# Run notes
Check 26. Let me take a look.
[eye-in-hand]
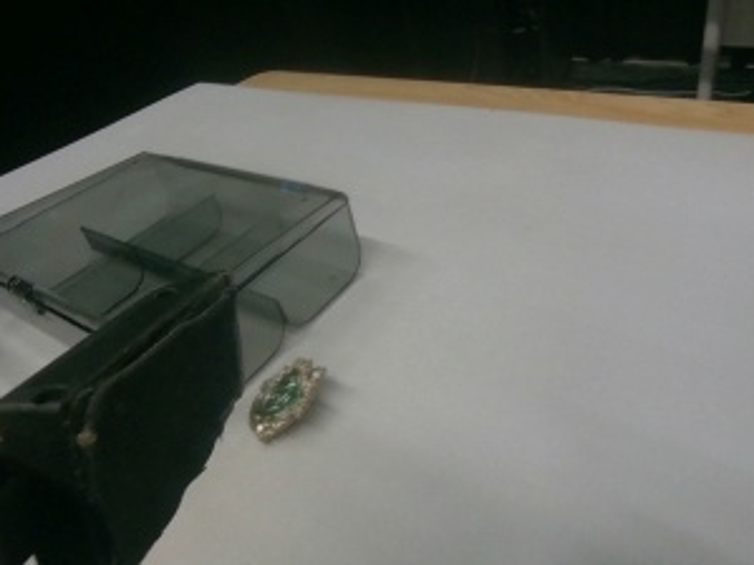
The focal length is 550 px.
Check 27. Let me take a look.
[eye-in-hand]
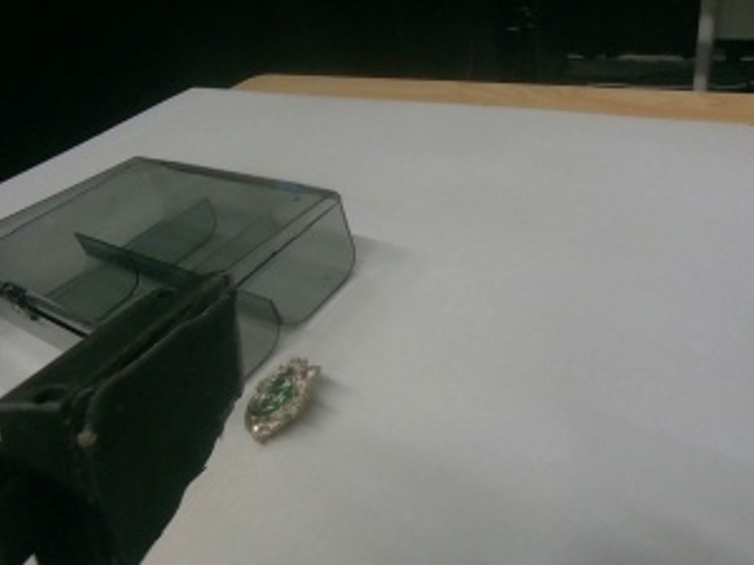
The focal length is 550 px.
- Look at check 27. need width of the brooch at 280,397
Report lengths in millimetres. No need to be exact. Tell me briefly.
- About 35 mm across.
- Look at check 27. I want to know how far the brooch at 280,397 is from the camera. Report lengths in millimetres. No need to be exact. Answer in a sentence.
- It's about 229 mm away.
